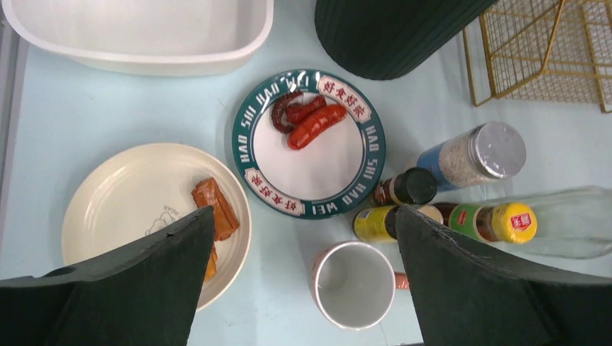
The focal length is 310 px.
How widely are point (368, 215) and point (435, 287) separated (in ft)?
0.86

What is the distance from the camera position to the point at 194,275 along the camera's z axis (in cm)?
12.0

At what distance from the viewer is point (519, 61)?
0.51 metres

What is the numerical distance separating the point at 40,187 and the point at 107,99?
0.13m

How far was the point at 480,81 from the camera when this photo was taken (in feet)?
1.61

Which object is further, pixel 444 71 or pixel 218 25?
pixel 444 71

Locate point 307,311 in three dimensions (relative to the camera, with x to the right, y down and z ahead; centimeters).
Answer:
(-0.2, 16.9, 38.0)

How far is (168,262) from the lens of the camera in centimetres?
9.9

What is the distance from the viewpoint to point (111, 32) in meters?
0.40

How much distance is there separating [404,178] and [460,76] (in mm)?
268

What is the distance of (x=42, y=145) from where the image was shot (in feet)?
1.19

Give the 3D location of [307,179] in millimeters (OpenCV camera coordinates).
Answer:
(-2, 8, 406)

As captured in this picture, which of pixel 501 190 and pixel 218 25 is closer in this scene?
pixel 218 25

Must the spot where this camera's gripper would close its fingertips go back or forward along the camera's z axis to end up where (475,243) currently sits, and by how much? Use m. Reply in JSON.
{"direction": "back", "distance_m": 0.053}

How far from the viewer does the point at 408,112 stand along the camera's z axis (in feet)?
1.51

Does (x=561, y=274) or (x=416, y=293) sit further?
(x=416, y=293)

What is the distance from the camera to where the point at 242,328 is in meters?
0.36

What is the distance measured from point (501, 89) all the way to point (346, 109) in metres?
0.27

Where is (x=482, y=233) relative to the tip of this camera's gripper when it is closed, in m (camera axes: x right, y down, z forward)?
(0.151, 0.033, 0.115)

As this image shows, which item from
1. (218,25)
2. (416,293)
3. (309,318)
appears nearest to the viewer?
(416,293)

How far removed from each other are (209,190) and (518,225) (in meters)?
0.31

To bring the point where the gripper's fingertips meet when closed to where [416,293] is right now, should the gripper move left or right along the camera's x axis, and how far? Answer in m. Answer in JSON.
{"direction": "right", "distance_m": 0.044}

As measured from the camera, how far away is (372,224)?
343mm

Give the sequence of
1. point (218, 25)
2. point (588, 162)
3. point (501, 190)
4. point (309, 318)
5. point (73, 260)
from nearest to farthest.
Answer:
point (73, 260), point (309, 318), point (218, 25), point (501, 190), point (588, 162)

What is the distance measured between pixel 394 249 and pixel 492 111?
276mm

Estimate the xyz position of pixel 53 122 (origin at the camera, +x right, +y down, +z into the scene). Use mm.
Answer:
(-308, -61, 370)

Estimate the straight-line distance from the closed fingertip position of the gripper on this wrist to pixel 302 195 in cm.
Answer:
25.0
